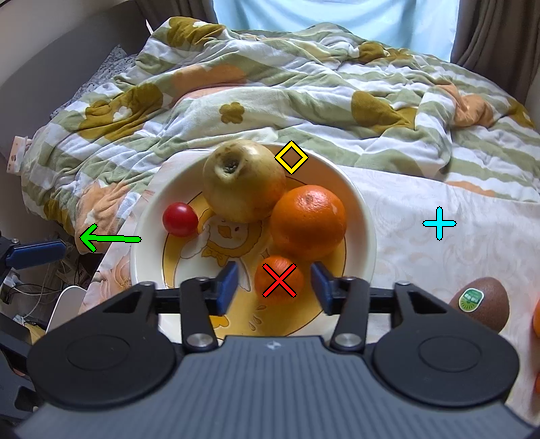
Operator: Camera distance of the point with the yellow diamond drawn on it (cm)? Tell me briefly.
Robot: 22.7 centimeters from the camera.
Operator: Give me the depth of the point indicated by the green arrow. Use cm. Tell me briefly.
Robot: 50.2 centimeters, roughly.
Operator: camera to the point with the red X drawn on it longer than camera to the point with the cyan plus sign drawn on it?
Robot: no
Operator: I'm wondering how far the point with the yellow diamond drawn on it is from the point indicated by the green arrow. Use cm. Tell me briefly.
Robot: Roughly 58.3 centimeters.
